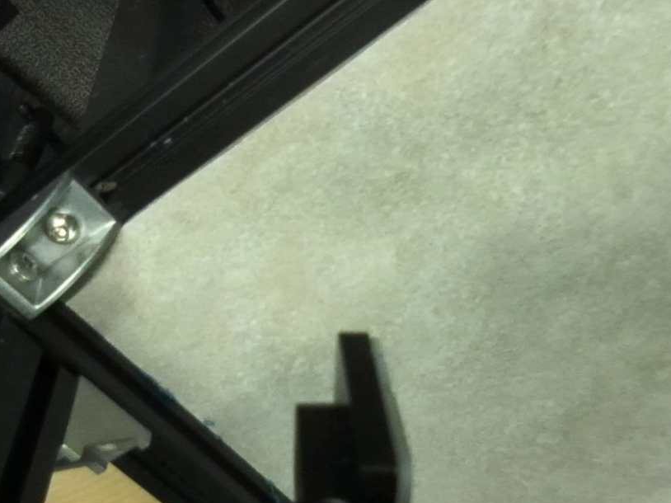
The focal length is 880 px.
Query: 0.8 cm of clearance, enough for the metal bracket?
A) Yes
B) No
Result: B
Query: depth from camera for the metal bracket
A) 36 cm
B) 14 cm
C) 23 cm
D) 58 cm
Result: C
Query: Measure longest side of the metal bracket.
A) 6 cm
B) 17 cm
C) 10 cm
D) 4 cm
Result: D
